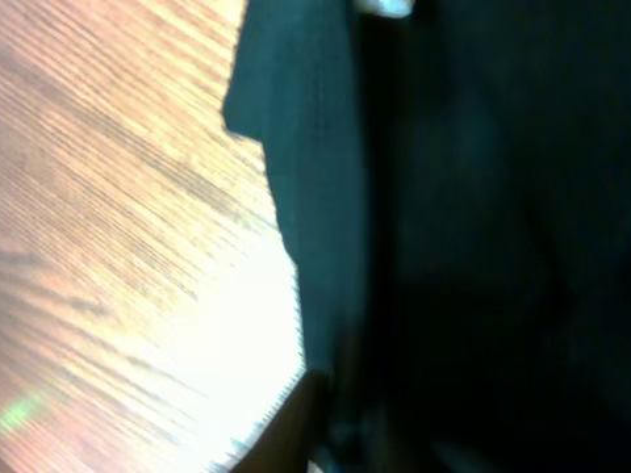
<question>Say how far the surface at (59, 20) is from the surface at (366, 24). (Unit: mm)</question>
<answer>~125 millimeters</answer>
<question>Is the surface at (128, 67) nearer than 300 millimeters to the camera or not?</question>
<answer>Yes</answer>
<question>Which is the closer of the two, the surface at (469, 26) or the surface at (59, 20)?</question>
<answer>The surface at (469, 26)</answer>
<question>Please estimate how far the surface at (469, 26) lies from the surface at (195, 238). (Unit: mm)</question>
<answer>~124 millimeters</answer>
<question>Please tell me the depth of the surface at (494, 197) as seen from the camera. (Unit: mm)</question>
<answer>~134 millimeters</answer>
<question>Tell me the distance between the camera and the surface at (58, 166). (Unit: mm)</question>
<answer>~196 millimeters</answer>
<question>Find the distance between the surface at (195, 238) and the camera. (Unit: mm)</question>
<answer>~175 millimeters</answer>
